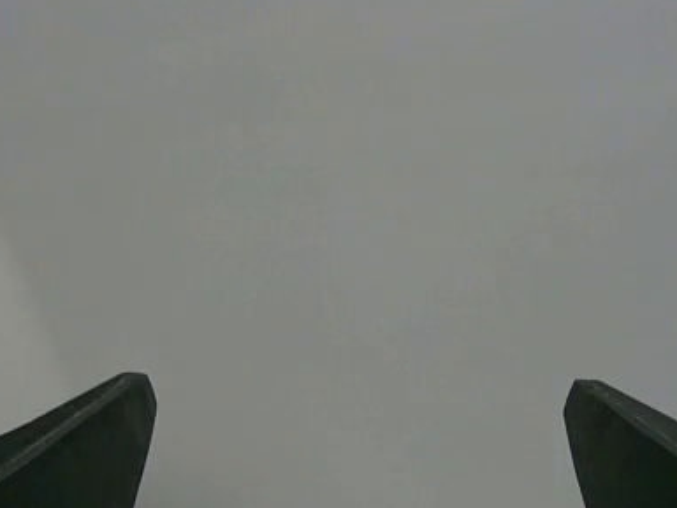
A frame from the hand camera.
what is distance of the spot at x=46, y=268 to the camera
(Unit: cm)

82.4 cm

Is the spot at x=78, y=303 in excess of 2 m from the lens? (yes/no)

no

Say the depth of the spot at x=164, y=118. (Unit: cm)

65.3 cm

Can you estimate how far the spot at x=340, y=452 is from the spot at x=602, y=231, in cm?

36.4 cm

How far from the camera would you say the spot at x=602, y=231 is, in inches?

19.6 in

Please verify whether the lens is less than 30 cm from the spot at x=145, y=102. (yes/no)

no

